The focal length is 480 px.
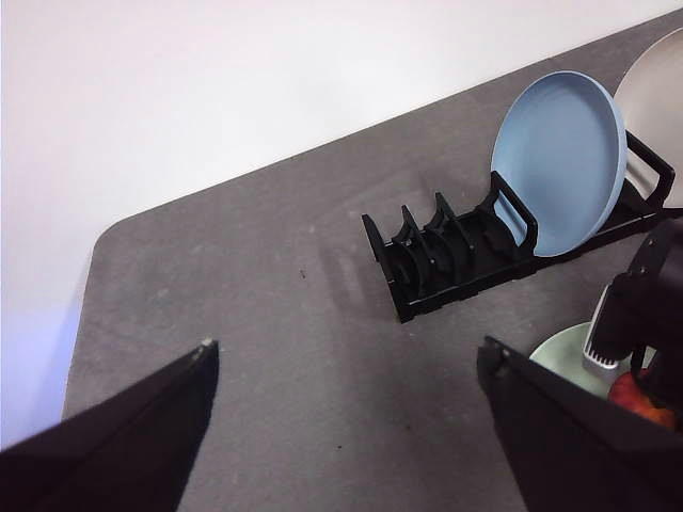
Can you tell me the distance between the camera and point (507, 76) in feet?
2.84

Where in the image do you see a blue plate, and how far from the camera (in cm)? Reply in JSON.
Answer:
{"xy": [560, 161], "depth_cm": 55.8}

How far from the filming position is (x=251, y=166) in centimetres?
87.9

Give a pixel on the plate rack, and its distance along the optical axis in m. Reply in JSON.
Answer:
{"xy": [460, 256], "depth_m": 0.611}

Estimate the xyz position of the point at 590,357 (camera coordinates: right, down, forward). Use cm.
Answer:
(19.4, 8.2, 39.3)

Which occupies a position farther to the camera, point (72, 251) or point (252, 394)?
point (72, 251)

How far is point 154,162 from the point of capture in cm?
82.9

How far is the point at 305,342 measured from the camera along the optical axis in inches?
23.63

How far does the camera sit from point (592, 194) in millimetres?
506

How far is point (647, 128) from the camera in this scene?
23.38 inches

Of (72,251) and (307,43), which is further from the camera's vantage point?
(72,251)

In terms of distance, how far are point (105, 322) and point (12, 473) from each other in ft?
2.38

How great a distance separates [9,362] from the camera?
964 mm

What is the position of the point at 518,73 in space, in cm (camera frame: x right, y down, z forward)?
(29.7, -32.5, 86.0)

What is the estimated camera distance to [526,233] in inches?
21.92

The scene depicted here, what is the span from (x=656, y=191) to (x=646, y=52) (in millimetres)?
166

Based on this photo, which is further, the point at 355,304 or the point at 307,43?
the point at 307,43

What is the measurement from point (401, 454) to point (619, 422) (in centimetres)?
43.1

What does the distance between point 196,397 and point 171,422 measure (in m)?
0.01
